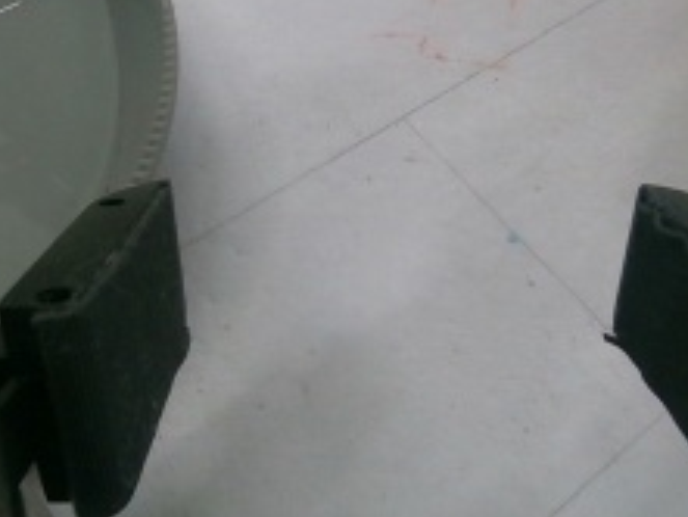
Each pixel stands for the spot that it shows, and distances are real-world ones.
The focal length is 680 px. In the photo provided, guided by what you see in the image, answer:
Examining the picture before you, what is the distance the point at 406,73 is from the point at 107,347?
0.13 m

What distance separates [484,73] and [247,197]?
7.3 cm

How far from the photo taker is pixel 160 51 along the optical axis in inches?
6.09

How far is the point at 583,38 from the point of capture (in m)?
0.19

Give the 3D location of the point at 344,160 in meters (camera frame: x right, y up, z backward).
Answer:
(0.000, 0.024, -0.168)

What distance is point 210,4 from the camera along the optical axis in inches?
7.51

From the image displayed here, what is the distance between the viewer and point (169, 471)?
0.13 metres

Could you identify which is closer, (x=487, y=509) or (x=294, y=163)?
(x=487, y=509)

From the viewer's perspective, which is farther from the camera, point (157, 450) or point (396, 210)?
point (396, 210)

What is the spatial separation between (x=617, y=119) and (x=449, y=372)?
8.5 centimetres

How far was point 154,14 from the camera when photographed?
161 millimetres

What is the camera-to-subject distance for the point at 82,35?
0.18 m

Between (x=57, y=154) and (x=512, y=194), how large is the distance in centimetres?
10.9

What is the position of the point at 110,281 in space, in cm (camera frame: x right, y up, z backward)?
(-2.7, -0.3, -8.0)

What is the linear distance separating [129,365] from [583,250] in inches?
4.39

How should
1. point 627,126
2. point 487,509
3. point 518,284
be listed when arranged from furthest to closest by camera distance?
point 627,126 > point 518,284 > point 487,509

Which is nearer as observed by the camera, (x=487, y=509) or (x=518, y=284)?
(x=487, y=509)

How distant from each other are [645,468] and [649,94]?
0.10m

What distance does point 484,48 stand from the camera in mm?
186

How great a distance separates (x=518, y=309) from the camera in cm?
15.0

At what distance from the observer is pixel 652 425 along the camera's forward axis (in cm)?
13.8

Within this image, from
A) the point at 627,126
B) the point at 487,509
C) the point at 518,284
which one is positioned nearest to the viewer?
the point at 487,509

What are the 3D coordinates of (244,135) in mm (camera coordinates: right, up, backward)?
(-25, 30, -170)
